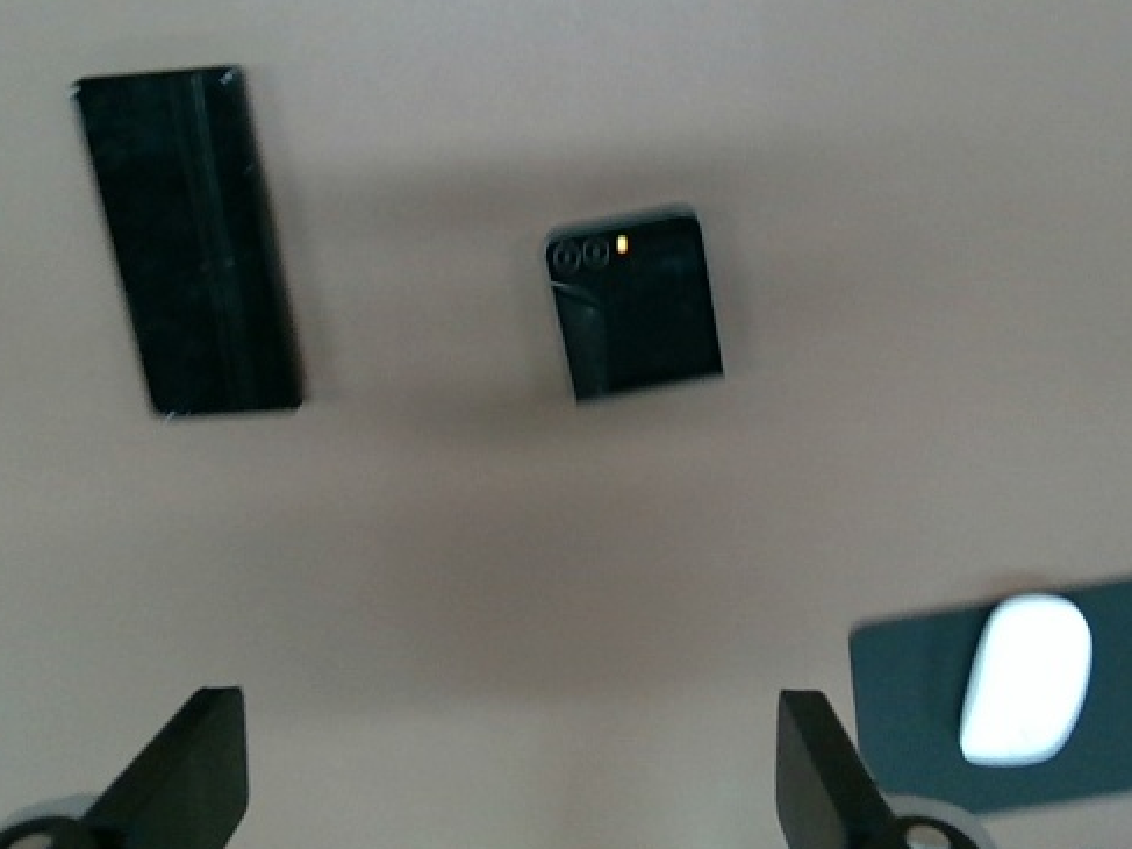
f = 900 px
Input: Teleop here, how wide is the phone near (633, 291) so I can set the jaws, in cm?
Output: It's about 7.0 centimetres across.
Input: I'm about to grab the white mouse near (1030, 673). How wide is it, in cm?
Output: Close to 6.3 centimetres.
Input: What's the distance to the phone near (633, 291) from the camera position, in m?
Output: 0.413 metres from the camera.
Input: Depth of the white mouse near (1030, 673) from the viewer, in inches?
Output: The white mouse near (1030, 673) sits about 19.0 inches away.
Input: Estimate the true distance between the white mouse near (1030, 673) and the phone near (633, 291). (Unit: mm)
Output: About 306 millimetres.
